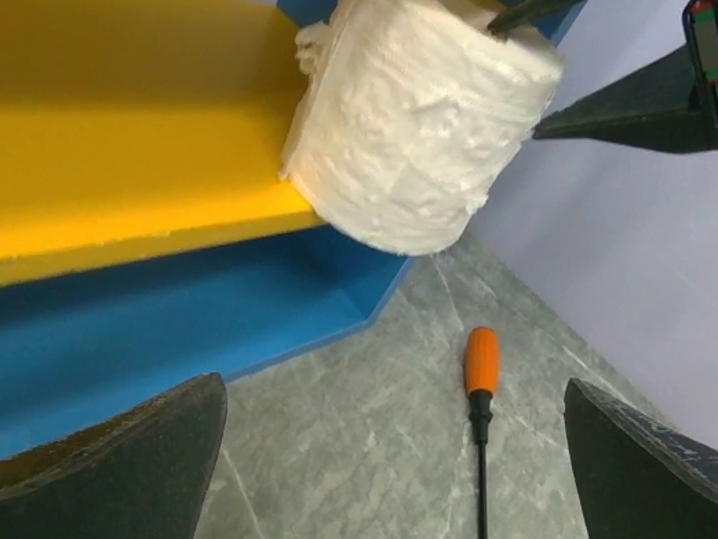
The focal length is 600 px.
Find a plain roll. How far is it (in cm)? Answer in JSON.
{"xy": [432, 93], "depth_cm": 23.4}
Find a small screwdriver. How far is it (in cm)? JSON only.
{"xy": [480, 365], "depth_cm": 47.0}
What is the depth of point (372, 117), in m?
0.247
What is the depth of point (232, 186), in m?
0.265
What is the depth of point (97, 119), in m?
0.250
